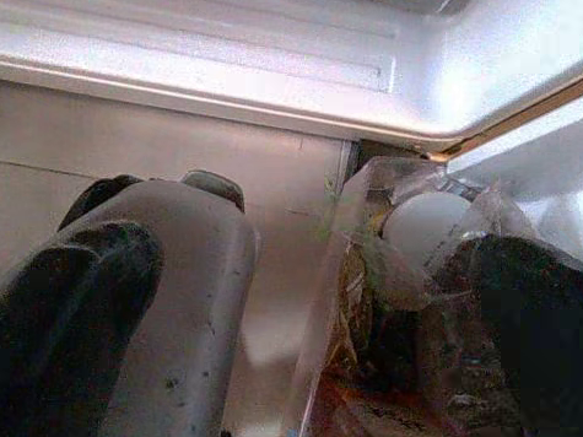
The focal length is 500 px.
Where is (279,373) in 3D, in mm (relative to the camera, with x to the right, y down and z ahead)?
(-14, 179, 577)

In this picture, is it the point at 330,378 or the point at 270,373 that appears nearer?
the point at 330,378

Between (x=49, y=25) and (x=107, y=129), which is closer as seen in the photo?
(x=49, y=25)

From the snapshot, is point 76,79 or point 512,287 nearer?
point 512,287

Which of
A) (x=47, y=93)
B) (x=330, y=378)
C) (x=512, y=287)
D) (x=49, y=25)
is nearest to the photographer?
(x=512, y=287)

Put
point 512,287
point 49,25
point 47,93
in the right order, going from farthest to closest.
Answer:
point 47,93 > point 49,25 > point 512,287

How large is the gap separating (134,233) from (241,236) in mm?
105

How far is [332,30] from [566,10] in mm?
233

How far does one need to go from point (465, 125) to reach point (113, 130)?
0.381m

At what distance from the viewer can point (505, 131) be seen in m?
0.370

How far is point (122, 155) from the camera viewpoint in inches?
22.26

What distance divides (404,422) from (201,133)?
1.300 ft

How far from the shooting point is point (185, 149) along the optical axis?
572 mm

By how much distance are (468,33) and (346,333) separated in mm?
298

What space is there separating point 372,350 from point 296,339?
0.239 metres

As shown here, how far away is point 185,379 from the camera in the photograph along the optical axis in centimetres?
11.3

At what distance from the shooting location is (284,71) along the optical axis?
1.606 ft

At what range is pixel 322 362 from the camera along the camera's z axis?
35.1 cm

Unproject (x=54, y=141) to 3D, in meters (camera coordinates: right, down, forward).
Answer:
(-0.271, -0.088, 0.562)

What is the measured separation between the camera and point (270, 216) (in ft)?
1.906

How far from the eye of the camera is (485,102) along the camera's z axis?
0.421 m

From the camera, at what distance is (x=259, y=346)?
0.576m

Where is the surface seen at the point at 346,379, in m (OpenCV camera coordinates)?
(0.038, 0.112, 0.348)
